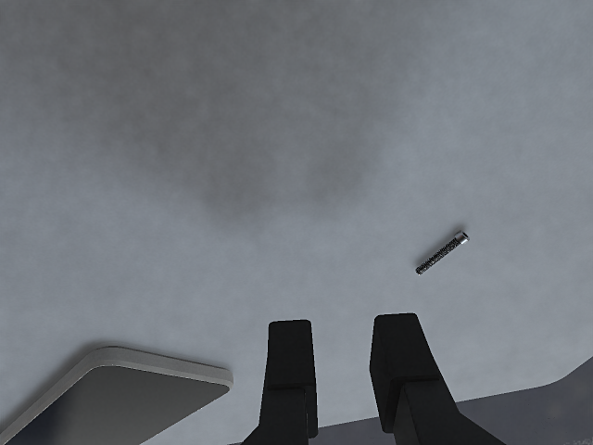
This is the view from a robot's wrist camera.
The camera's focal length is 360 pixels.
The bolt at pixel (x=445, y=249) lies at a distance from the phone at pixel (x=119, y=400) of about 15.8 cm.
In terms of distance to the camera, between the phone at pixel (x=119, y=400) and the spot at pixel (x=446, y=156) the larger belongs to the phone at pixel (x=119, y=400).
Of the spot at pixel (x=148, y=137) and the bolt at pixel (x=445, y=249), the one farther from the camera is the bolt at pixel (x=445, y=249).
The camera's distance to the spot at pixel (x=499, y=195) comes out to 12.0 cm.
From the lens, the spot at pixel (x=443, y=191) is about 11.4 cm away.
